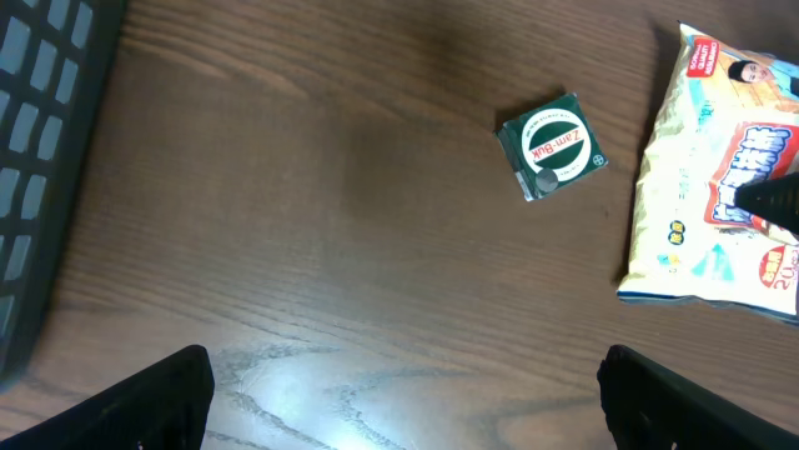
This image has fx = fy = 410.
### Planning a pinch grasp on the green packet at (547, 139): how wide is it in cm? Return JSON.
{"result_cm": 6.6}

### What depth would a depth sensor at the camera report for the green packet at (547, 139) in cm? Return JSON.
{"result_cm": 30.6}

